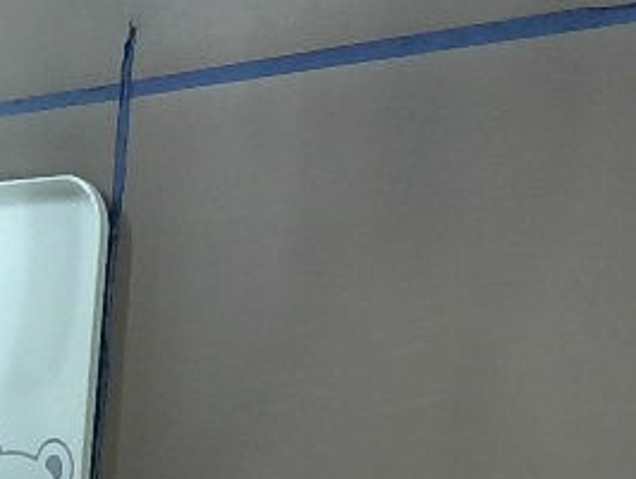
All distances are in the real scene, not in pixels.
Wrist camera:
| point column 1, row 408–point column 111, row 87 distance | 0.21 m. |
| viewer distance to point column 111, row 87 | 0.67 m. |
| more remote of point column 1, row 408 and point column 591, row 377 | Point column 1, row 408. |
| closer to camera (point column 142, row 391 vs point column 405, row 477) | Point column 405, row 477. |
